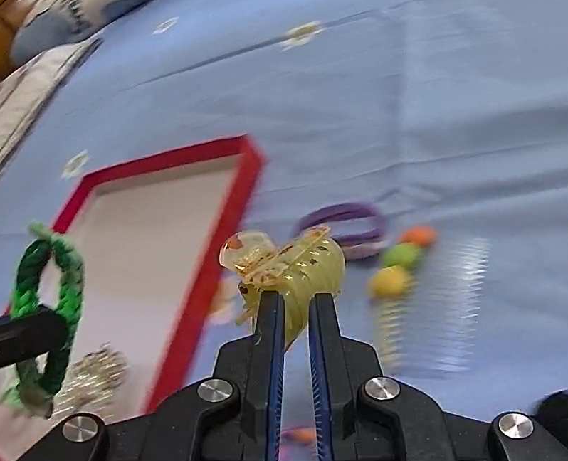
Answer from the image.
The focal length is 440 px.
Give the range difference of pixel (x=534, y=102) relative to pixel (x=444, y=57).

about -2.5 in

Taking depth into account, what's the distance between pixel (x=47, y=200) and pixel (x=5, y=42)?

about 34.7 in

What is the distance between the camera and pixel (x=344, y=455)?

about 2.7 in

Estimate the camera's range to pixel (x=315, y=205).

about 11.4 in

